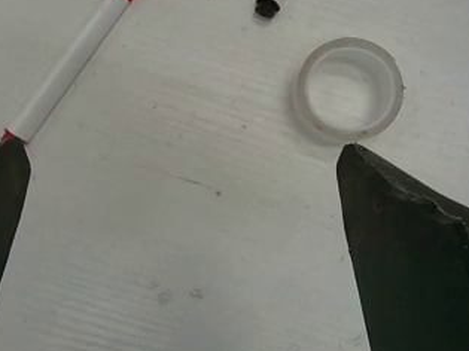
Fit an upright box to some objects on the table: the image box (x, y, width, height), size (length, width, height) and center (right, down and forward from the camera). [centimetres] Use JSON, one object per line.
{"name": "clear tape roll", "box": [292, 37, 113, 107], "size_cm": [5.3, 4.8, 1.8], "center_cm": [5.3, -4.0, 28.3]}

